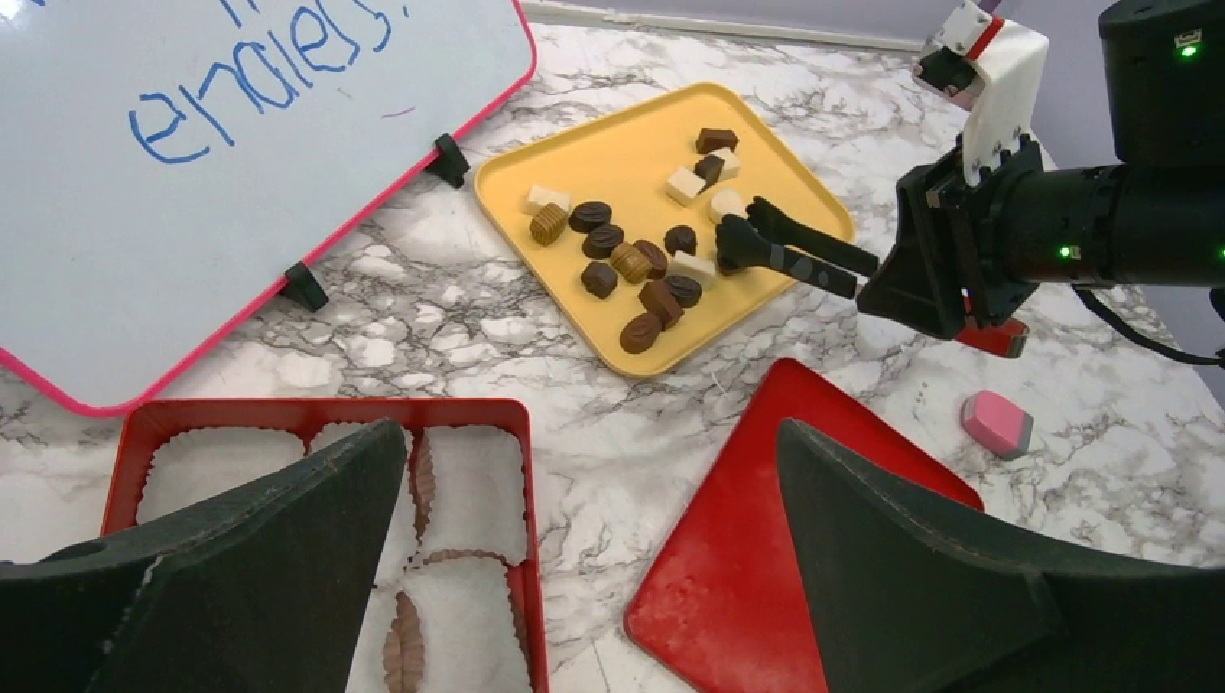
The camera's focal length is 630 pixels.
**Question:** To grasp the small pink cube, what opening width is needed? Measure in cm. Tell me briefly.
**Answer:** Roughly 5.9 centimetres.

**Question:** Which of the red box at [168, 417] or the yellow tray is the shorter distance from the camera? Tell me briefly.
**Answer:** Closer: the red box

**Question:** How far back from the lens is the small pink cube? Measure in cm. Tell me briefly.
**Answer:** Around 51.8 centimetres.

